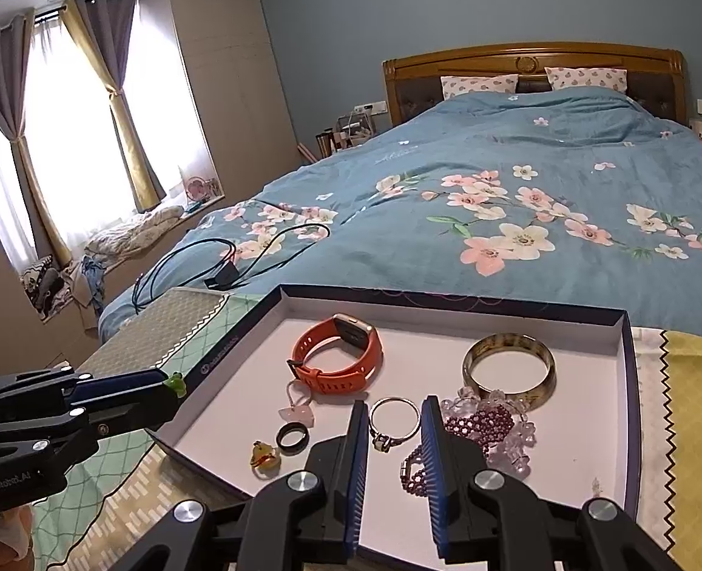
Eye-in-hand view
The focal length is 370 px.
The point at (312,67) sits 2.45 m from the camera.
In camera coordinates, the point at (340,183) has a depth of 1.14 m.
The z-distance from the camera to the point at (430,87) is 1.99 m.
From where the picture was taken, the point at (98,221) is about 2.07 m away.
